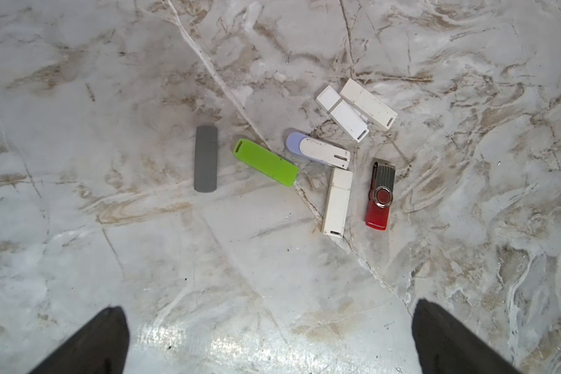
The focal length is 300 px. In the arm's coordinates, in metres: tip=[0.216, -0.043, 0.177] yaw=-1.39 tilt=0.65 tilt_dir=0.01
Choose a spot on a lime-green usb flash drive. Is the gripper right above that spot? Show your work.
Lime-green usb flash drive: pixel (265, 161)
Going straight down, the gripper lands at: (246, 247)
Gap right in the image ≈ 0.015 m
Gap up in the image ≈ 0.067 m
Image right, in the arm's axes = (cos(yaw), sin(yaw)) = (cos(-1.39), sin(-1.39)) = (0.180, -0.984)
Image up, in the arm's axes = (-sin(yaw), cos(yaw)) = (0.984, 0.180)
Move = gap right * image right + gap up * image up = 0.015 * (0.180, -0.984) + 0.067 * (0.984, 0.180) = (0.069, -0.003) m
Target = tip + move = (0.216, -0.043) + (0.069, -0.003) = (0.285, -0.046) m
Length of the move = sqrt(0.069^2 + (-0.003)^2) = 0.069 m
Lined up (within 0.02 m)? 0.069 >= 0.02, so no
